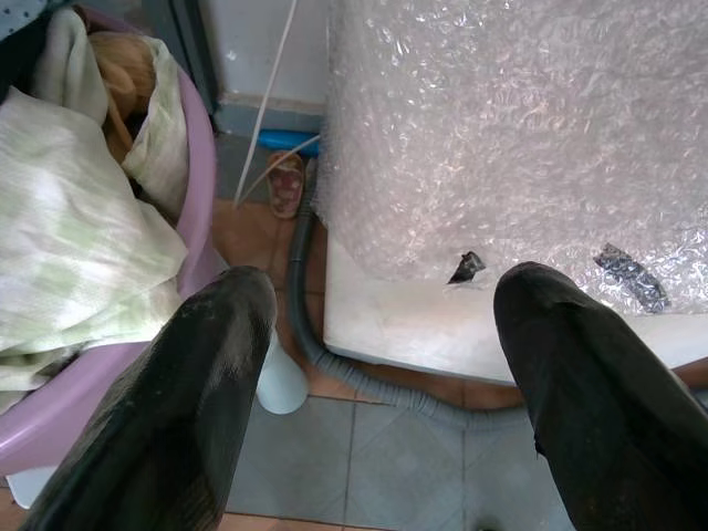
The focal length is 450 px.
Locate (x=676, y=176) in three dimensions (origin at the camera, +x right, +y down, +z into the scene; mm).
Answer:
(165, -45, 232)

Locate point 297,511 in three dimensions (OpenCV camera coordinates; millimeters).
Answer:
(-95, 388, 702)

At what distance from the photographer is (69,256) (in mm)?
171

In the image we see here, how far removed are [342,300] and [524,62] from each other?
39.8 centimetres

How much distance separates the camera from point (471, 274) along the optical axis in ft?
1.070

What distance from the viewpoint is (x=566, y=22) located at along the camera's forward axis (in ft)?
0.617

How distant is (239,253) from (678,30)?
2.648 feet

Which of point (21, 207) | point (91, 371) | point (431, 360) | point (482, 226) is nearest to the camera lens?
point (21, 207)

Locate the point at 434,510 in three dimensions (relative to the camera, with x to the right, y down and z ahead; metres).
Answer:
(0.122, 0.394, 0.717)

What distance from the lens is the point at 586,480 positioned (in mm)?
68

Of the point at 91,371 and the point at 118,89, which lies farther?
the point at 118,89

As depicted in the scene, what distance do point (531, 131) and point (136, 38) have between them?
0.237m

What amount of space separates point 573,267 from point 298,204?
701 mm

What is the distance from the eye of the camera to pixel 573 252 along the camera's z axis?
0.286 meters

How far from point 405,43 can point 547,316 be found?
0.177m

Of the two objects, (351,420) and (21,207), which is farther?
(351,420)

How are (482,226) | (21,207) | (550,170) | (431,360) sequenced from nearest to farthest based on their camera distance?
(21,207), (550,170), (482,226), (431,360)

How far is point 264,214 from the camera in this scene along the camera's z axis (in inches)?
36.95

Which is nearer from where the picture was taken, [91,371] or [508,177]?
[91,371]

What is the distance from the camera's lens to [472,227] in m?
0.292

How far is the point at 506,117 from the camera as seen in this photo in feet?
0.745

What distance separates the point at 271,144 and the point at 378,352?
1.704 ft

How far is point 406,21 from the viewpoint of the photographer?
0.205 meters
